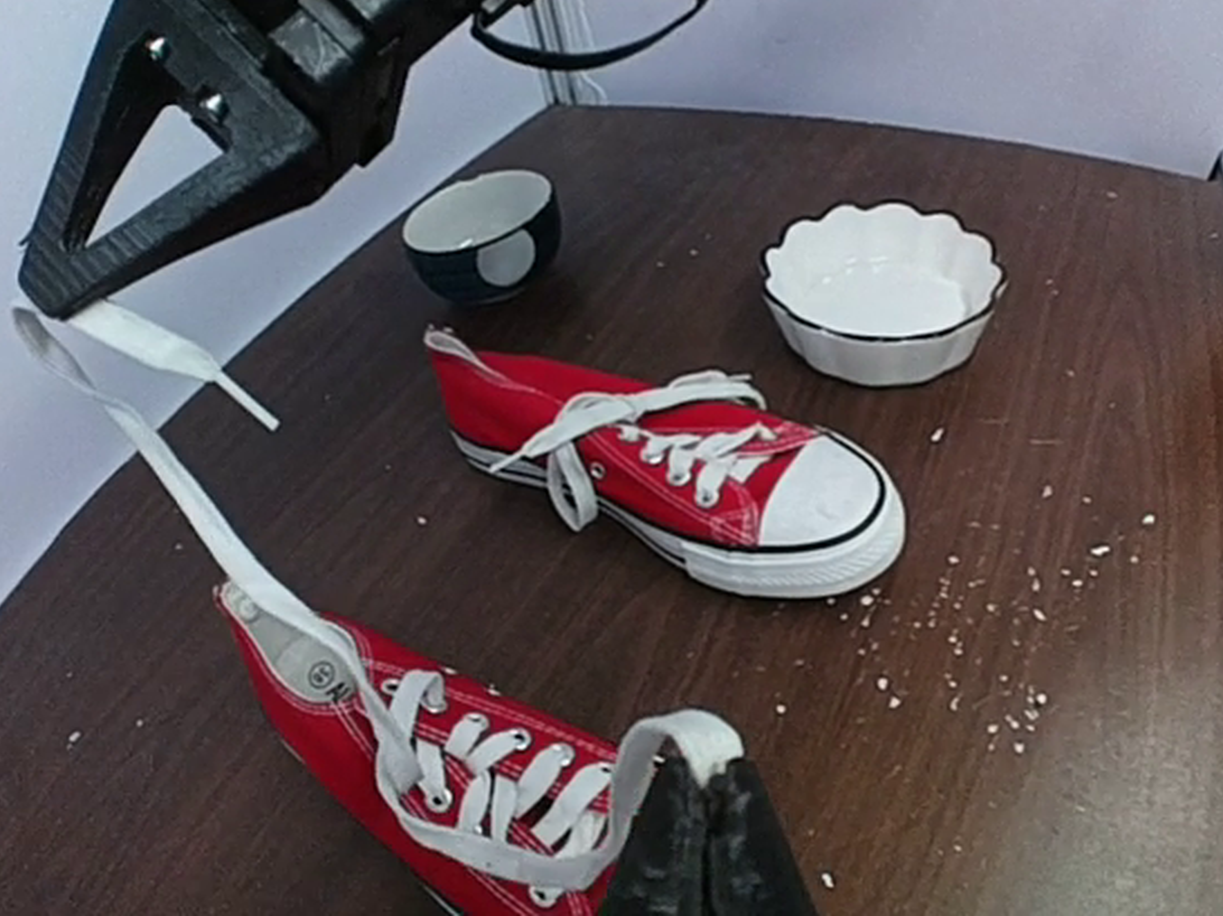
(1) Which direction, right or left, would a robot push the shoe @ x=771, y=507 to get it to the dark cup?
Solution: Left
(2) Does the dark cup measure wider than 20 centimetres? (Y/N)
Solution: N
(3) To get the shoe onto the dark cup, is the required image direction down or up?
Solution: Up
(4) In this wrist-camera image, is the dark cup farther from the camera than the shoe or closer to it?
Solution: Farther
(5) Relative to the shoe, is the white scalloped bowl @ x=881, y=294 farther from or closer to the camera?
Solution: Farther
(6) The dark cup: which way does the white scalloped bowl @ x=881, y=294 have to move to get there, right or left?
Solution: Left
